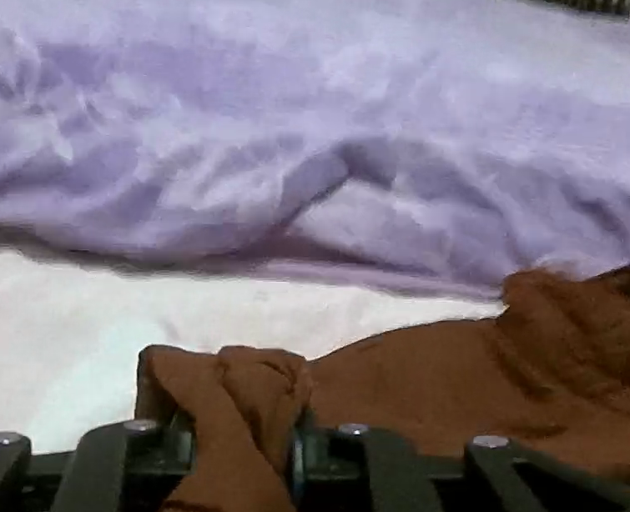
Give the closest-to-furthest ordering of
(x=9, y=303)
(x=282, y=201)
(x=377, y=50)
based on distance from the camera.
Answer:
(x=9, y=303) → (x=282, y=201) → (x=377, y=50)

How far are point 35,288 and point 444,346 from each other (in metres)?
0.27

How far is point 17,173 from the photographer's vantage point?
419 mm

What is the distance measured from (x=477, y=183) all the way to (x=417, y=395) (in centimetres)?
21.9

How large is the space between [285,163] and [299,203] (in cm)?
3.6

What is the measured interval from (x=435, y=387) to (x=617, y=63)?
2.705 ft

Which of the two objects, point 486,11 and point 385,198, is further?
point 486,11

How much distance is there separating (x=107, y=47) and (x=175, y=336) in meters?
0.37

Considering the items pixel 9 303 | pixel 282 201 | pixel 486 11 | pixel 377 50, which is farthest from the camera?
pixel 486 11

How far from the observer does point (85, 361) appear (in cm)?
35.2

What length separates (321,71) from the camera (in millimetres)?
640

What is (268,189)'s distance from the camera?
0.45m

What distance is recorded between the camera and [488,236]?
18.98 inches

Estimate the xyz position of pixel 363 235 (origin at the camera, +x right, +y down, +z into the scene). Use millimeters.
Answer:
(36, -15, 464)

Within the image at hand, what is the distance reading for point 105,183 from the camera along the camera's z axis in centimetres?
43.4

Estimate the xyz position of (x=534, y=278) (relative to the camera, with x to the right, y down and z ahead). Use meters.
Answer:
(0.144, 0.015, 0.390)

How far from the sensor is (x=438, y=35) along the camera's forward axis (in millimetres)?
780

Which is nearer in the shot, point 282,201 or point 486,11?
point 282,201

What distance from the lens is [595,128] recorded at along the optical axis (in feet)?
2.04

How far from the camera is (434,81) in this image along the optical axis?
0.65m

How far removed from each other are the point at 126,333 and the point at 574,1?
244.8 cm

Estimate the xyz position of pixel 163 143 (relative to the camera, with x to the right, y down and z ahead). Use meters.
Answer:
(-0.117, -0.088, 0.469)
